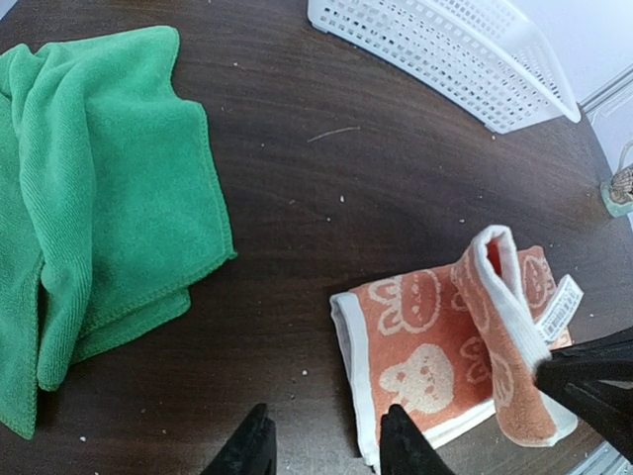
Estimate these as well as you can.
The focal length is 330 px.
Prompt: Holding the camera still, in which sideways direction must the green towel at (115, 218) be moved to be centred in the image?
Response: right

Prompt: In the camera frame, which vertical direction should the end effector take to avoid the green towel at (115, 218): down or up?
Response: down

Prompt: If the goal is to move the gripper away from the orange towel at (420, 333), is the correct sideways direction left or right?
Response: left

Prompt: Compared to the orange towel at (420, 333), which way vertically is the green towel at (115, 218) in the image, down or up?
Response: up

Prompt: For the green towel at (115, 218) to end up at the barcode label, does it shift right or left?
Response: right

Prompt: relative to the barcode label, is the green towel at (115, 218) down or up in the photo
Response: up

Prompt: Would carrying the barcode label to the orange towel at (420, 333) move it farther from the camera or closer to the camera?
Response: farther

